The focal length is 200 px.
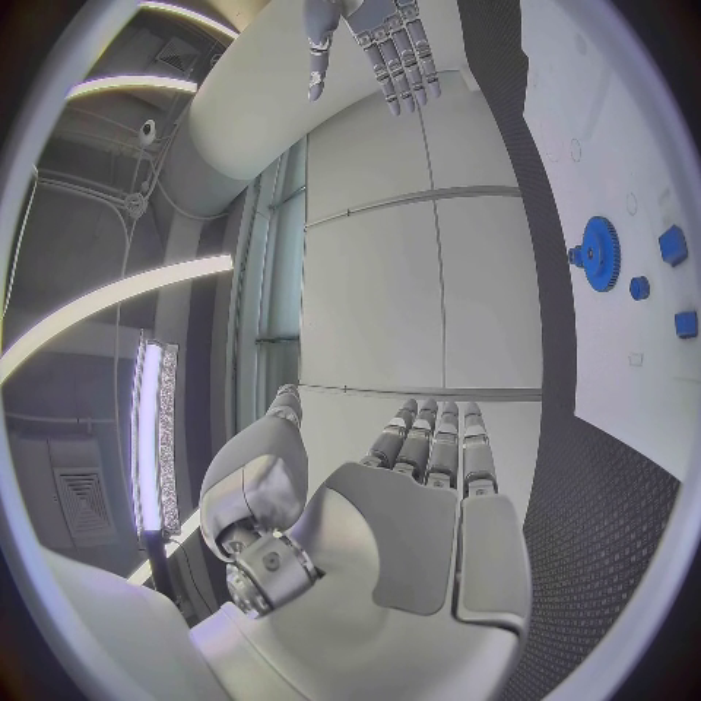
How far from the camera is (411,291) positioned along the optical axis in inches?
40.86

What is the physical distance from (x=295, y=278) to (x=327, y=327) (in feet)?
2.13

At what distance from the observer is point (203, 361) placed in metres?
1.49

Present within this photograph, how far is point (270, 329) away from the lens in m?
1.80

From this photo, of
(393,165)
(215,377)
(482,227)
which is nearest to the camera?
(482,227)

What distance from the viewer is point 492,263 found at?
0.86 m

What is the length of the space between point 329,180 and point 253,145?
0.65m

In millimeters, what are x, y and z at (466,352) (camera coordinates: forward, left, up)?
(931, -600, -7)

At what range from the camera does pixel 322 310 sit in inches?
50.60

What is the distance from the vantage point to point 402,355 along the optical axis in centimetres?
105.4

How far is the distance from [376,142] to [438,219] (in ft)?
2.59

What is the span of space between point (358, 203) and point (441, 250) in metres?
0.65

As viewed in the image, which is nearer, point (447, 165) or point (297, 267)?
point (447, 165)

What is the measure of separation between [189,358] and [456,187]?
2.28 meters

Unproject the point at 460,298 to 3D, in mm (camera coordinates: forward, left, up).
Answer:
(941, -578, 224)

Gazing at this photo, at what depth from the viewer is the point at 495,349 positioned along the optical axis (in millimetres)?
865

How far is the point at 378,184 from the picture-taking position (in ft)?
3.84

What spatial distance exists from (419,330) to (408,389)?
0.859 ft

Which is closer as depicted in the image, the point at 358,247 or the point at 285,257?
the point at 358,247

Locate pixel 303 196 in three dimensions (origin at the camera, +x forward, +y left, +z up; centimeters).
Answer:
(168.7, 49.5, 123.2)

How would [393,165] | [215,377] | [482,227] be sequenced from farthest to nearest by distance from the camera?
[215,377]
[393,165]
[482,227]

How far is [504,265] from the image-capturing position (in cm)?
83.1
